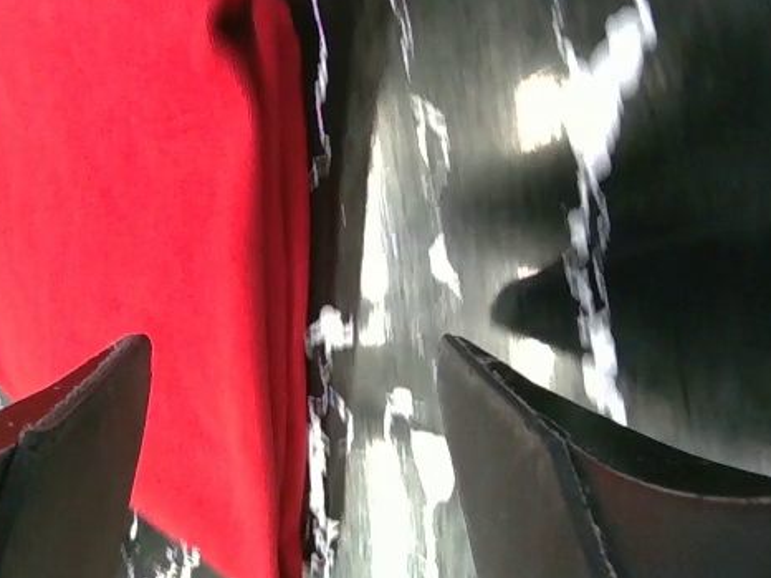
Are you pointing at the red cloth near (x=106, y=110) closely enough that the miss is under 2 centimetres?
No.

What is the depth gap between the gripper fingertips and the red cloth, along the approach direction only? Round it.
About 8 centimetres.

